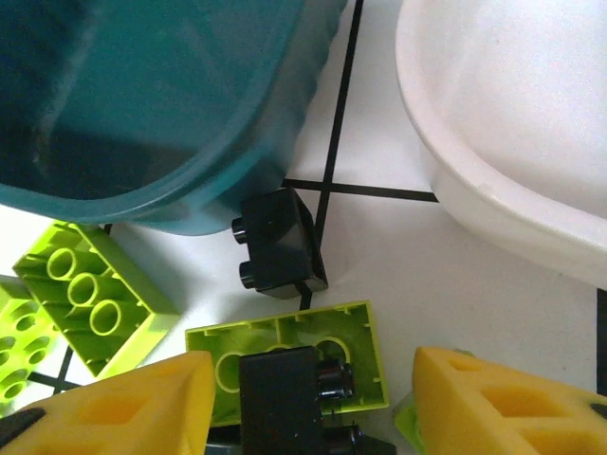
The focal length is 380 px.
**Question:** Select left or right: where is the flat green lego @ 360,364 relative to the gripper in the picture?
A) right
B) left
**Answer:** A

**Question:** Could the fingertips reach the black lego @ 285,389 only by traveling more than 2 centimeters in a straight line?
A) Yes
B) No
**Answer:** B

